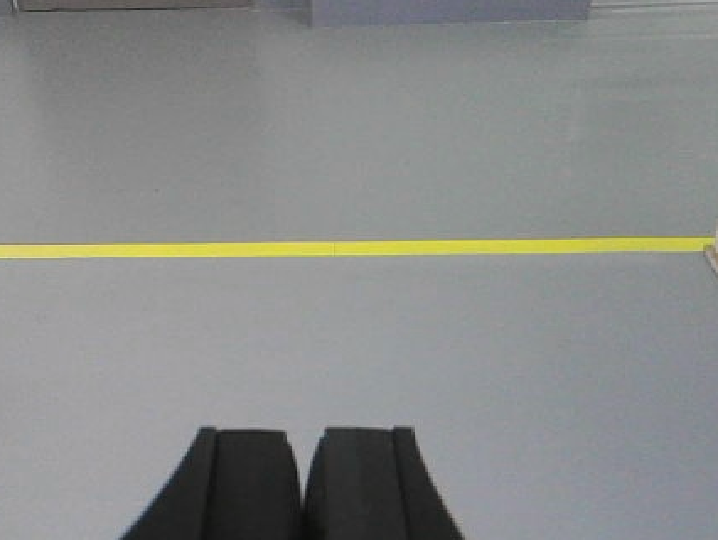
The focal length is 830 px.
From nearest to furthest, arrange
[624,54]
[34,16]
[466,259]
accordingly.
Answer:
[466,259] < [624,54] < [34,16]

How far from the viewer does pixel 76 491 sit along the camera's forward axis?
122.4cm

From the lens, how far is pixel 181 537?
0.357 ft

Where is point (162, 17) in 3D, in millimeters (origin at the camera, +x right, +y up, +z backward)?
(-724, 931, -3049)

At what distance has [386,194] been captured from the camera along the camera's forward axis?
6.362 feet

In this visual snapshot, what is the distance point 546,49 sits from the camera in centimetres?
265.2

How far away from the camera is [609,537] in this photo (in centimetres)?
115.6

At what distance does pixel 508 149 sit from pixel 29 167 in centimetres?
121.3

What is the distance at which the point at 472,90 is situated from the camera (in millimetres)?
2414

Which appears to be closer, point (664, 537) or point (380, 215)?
point (664, 537)

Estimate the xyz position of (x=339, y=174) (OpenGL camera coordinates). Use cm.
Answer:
(-4.7, 23.2, -202.4)

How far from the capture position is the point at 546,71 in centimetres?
250.6

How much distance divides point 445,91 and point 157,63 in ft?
3.135

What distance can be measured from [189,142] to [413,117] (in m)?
0.609

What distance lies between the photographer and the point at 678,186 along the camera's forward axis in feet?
6.331

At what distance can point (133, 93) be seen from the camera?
2.471 meters

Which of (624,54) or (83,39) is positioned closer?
(624,54)

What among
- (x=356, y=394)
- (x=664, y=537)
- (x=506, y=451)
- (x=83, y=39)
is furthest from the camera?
(x=83, y=39)

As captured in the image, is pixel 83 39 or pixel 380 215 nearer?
pixel 380 215

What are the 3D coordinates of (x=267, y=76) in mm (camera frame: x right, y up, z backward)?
(-282, 593, -2550)

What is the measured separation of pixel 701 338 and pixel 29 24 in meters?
2.606

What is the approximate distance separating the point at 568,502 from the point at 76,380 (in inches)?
32.61

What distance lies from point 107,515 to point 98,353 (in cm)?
37.4
